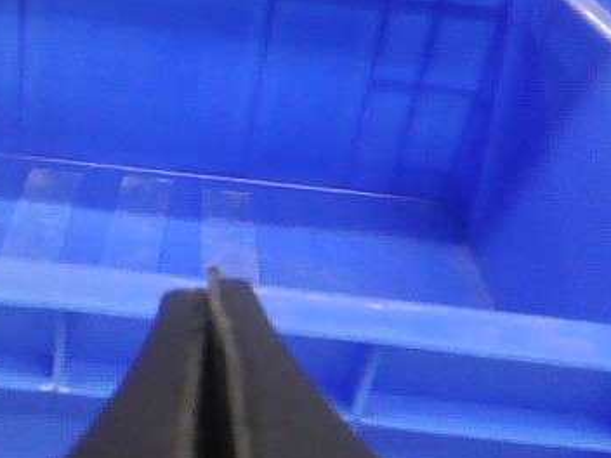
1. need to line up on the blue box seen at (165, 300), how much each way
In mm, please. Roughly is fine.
left: 6 millimeters, up: 12 millimeters
